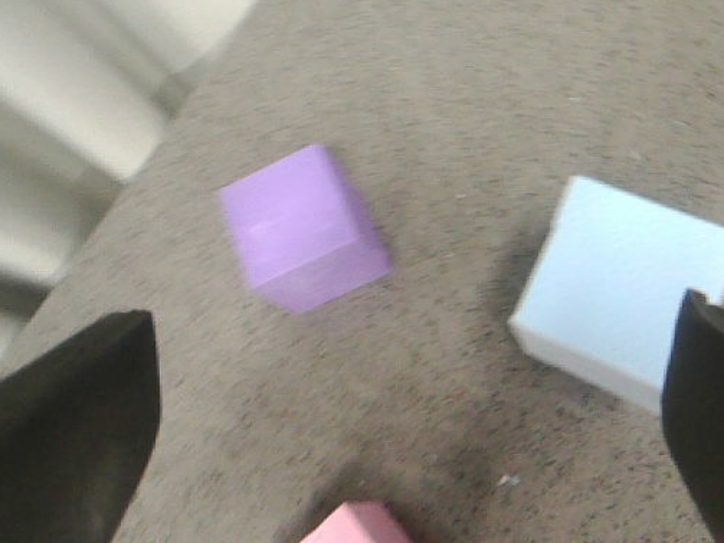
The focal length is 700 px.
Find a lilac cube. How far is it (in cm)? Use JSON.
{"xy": [308, 242], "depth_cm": 33.7}
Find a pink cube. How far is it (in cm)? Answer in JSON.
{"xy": [359, 537], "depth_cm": 28.2}
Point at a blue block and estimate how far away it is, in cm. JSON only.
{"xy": [622, 258], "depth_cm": 23.8}
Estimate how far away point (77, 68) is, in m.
0.397
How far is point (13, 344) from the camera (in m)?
0.425
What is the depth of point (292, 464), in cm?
35.8
